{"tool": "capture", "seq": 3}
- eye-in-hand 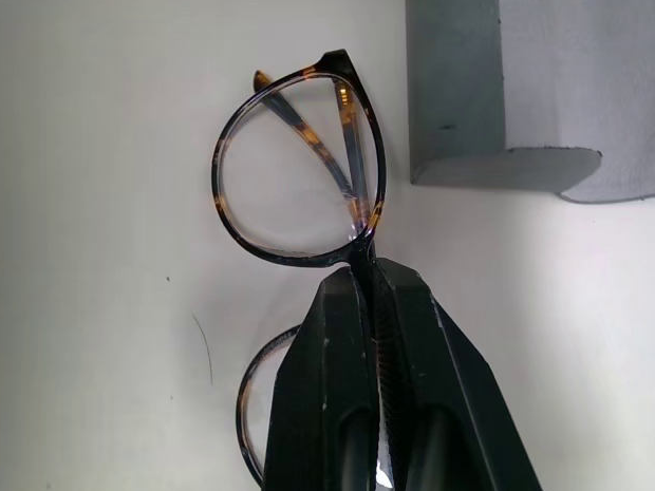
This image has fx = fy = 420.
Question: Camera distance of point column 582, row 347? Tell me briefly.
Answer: Around 0.127 m.

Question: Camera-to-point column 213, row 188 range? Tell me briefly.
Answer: Roughly 0.111 m.

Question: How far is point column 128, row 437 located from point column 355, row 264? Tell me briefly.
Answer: 0.072 m or so.

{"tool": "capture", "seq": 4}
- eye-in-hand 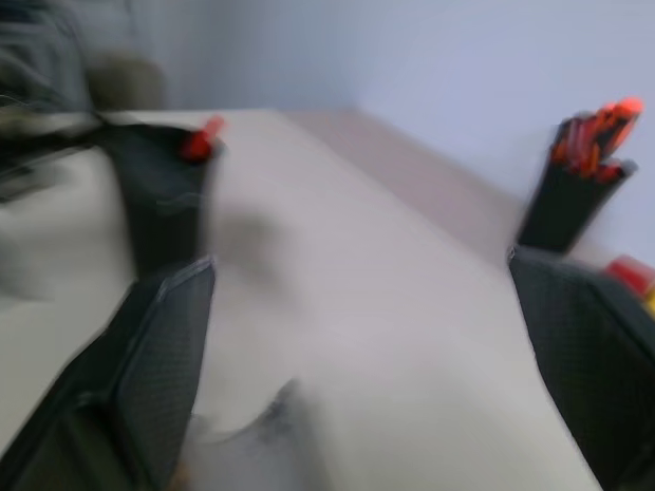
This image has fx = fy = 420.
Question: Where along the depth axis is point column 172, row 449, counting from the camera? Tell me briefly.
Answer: Around 0.071 m.

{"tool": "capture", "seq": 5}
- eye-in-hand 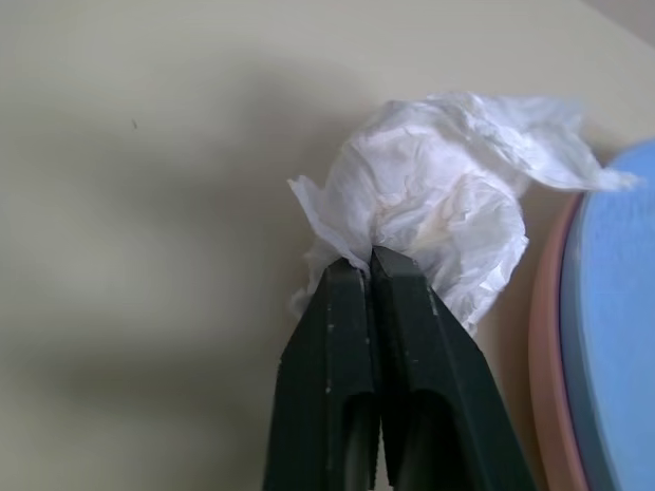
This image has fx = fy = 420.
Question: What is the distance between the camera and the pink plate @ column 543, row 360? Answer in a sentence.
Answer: It's roughly 0.101 m from the lens.

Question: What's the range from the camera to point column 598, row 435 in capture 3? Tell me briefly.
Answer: Maybe 0.123 m.

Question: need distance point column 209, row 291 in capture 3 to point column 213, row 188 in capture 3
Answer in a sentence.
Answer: My estimate is 0.028 m.

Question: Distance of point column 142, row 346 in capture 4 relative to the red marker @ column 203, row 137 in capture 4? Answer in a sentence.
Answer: I'd say 0.261 m.

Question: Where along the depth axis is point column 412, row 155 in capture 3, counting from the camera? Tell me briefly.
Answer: Maybe 0.114 m.

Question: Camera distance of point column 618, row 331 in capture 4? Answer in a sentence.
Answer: Its depth is about 0.064 m.

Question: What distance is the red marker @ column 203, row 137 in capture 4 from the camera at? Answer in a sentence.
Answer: It's roughly 0.298 m from the lens.

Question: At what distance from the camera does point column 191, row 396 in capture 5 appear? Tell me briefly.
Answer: Around 0.085 m.

